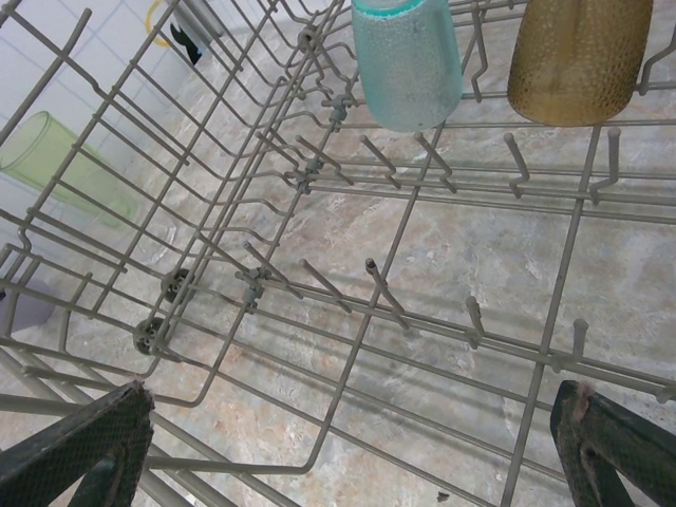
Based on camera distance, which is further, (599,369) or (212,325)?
(212,325)

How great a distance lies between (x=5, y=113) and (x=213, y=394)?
0.501 meters

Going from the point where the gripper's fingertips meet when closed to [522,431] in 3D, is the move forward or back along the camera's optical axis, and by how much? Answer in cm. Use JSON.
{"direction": "forward", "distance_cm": 14.1}

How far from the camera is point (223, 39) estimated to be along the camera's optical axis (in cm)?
68.3

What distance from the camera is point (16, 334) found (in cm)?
54.5

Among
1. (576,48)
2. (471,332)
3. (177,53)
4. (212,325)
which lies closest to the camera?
(576,48)

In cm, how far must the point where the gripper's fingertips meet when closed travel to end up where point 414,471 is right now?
19.0

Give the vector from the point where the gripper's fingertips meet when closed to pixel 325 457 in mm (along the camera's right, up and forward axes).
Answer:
(-13, -104, 186)

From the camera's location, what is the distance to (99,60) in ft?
2.038

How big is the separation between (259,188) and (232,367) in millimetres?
195

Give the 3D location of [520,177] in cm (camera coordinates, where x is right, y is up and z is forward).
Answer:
(13.4, 5.7, 31.1)

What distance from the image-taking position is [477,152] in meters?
0.341

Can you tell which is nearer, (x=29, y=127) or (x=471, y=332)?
(x=471, y=332)

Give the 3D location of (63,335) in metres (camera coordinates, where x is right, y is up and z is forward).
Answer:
(-0.328, -0.096, 0.482)

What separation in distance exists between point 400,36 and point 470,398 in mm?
230

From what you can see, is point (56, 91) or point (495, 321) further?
point (56, 91)

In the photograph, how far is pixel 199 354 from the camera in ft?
1.237

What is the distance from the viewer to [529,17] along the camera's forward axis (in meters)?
0.223

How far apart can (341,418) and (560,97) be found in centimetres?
24.8

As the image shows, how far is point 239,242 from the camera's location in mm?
425

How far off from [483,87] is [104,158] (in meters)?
0.576

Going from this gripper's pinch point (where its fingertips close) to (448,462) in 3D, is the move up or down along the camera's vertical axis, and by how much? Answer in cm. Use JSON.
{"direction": "down", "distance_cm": 9.0}

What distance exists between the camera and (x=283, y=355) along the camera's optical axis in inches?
13.22

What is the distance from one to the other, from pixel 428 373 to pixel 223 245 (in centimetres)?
25.6

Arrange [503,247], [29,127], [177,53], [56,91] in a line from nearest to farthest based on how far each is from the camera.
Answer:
[503,247] → [29,127] → [56,91] → [177,53]

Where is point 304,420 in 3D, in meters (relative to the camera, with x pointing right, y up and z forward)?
(-0.027, -0.121, 0.300)

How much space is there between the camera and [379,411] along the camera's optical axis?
0.280m
